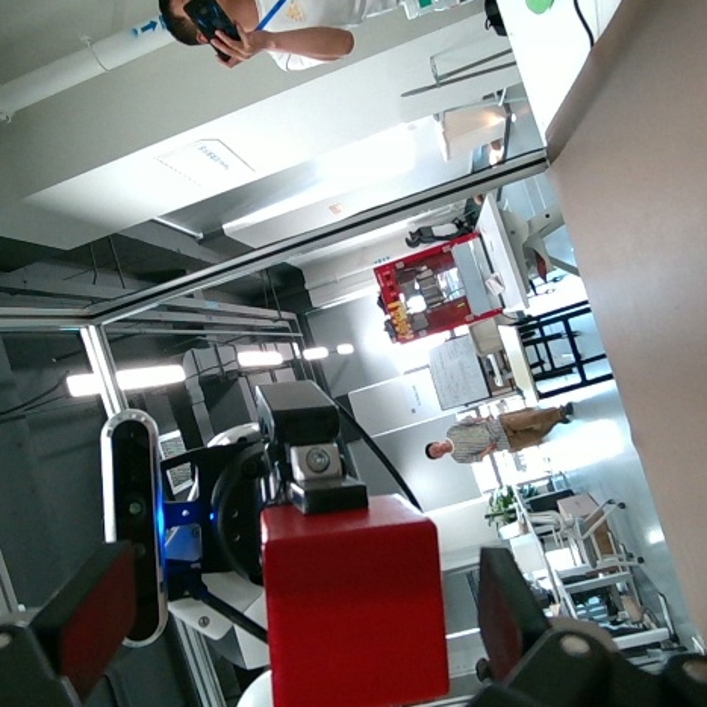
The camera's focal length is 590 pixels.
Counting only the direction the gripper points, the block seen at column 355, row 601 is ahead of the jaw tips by 0.020m.
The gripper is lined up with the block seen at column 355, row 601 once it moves 0.012m to the right and 0.024m down.
